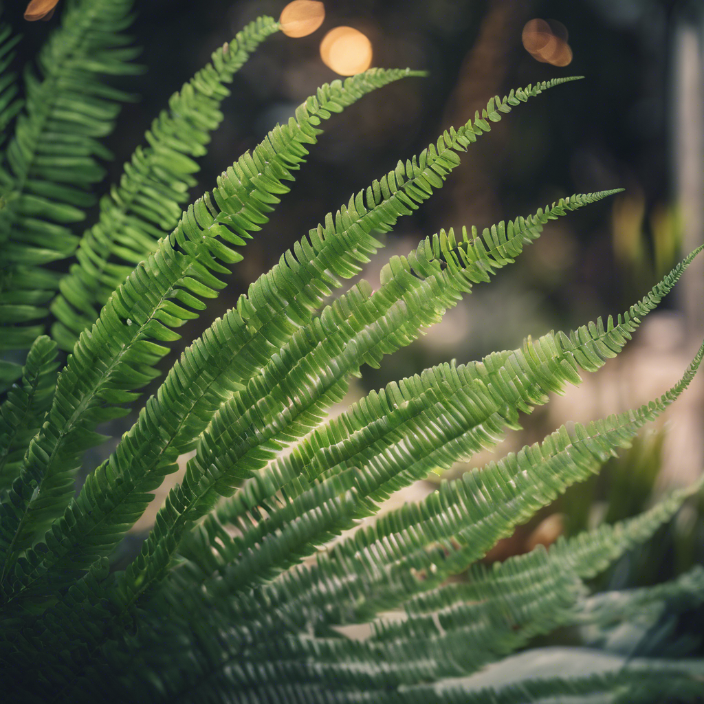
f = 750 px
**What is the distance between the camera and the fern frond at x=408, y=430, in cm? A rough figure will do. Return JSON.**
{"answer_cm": 52}

